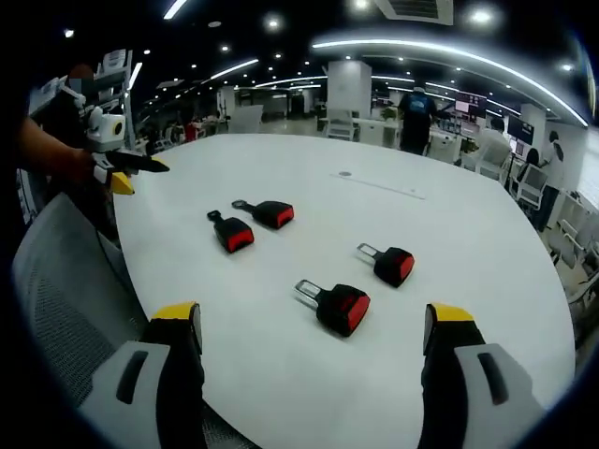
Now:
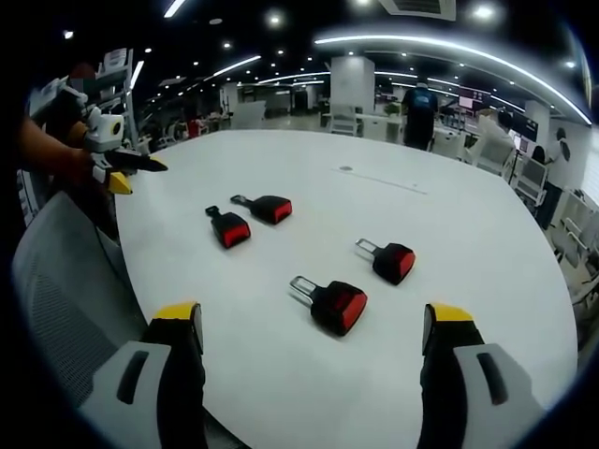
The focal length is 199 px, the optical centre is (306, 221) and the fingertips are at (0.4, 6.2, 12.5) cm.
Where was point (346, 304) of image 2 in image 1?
[351, 306]
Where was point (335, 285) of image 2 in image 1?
[339, 288]
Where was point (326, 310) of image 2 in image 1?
[331, 312]
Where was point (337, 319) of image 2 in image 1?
[342, 320]
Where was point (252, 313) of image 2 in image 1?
[257, 316]
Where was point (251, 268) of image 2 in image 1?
[255, 273]
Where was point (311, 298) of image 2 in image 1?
[316, 301]
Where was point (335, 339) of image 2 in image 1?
[340, 339]
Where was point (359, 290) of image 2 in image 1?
[363, 292]
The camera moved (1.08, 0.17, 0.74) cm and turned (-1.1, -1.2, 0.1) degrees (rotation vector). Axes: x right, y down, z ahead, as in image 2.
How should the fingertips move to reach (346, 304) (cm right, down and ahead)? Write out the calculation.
In image 1: (351, 306)
Lens distortion: small
With the camera's turn undone = (351, 306) rotated by (1.1, 1.2, -0.1) degrees = (355, 302)
Parallax in x = 355 − 346 = 9 px, too small to triangulate
Depth by eye ≈ 18.8 cm
Right of the camera ≈ 4.1 cm
Down from the camera ≈ 8.5 cm
Offset = (right, down, depth) − fingertips = (4.1, 8.5, 18.8) − (0.4, 6.2, 12.5) = (3.7, 2.3, 6.3) cm
Would the fingertips close on that exact spot? no
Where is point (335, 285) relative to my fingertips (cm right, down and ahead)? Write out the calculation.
In image 1: (339, 288)
Lens distortion: small
With the camera's turn undone = (339, 288) rotated by (1.1, 1.2, -0.1) degrees = (343, 284)
Parallax in x = 343 − 335 = 8 px, too small to triangulate
Depth by eye ≈ 21.2 cm
Right of the camera ≈ 3.3 cm
Down from the camera ≈ 7.2 cm
Offset = (right, down, depth) − fingertips = (3.3, 7.2, 21.2) − (0.4, 6.2, 12.5) = (2.9, 1.0, 8.7) cm
Would the fingertips close on that exact spot? no
